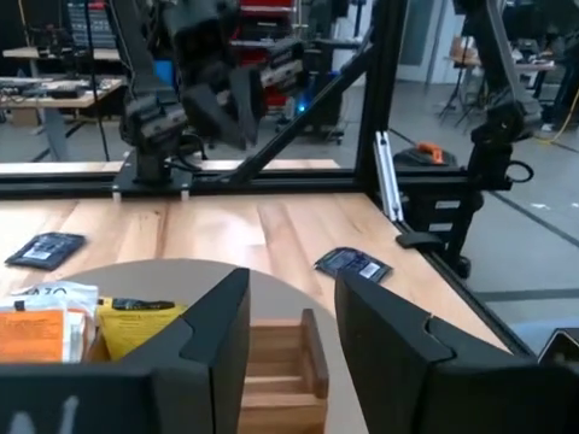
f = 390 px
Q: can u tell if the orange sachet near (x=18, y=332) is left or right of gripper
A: left
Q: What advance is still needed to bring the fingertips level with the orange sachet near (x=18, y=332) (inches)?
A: 4.6 inches
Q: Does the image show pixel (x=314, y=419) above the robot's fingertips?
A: no
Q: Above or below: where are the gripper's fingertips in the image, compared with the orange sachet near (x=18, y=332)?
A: above
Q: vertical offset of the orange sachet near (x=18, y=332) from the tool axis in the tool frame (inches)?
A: 4.0 inches down
